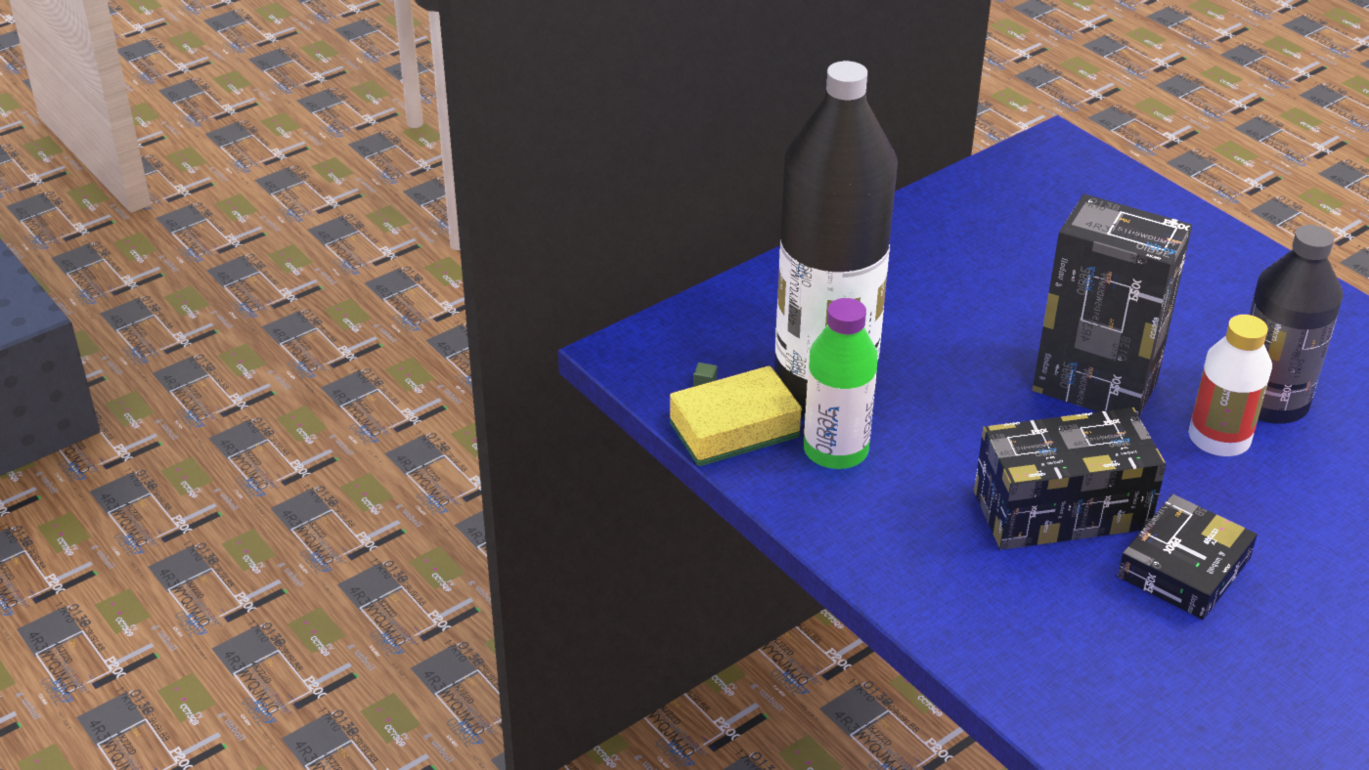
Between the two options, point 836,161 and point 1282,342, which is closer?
point 836,161

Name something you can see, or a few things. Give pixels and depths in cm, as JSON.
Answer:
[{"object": "block", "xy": [704, 374], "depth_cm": 159.1}, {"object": "bottle", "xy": [833, 222], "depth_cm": 144.2}]

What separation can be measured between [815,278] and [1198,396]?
337mm

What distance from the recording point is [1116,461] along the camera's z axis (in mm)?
1429

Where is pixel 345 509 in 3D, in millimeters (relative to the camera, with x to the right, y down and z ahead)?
(-465, 171, 2558)

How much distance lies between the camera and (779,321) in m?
1.545

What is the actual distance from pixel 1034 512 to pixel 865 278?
227 mm

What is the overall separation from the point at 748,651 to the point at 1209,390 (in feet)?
3.185

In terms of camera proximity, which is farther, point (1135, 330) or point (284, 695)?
point (284, 695)

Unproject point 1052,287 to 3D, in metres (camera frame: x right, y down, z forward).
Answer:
(0.302, -0.080, 1.528)

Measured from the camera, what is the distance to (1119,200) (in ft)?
5.977

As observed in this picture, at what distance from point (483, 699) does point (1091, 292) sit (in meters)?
1.085

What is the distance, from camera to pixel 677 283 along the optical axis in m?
1.888

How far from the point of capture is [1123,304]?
4.936ft

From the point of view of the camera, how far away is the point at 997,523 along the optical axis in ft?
4.767

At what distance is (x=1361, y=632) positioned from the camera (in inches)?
54.84

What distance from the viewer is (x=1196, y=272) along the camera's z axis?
173.4 cm

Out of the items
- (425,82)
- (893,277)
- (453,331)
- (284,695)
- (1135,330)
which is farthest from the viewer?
(425,82)
